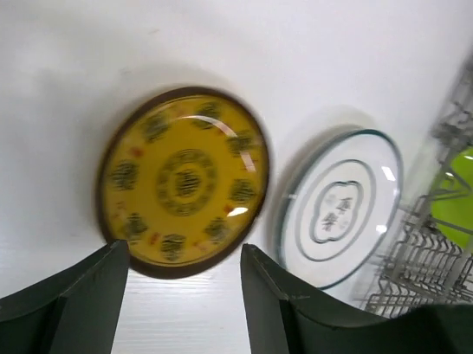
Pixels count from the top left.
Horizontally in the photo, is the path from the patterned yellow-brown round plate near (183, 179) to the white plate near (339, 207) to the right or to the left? right
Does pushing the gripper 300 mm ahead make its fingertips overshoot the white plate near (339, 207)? Yep.
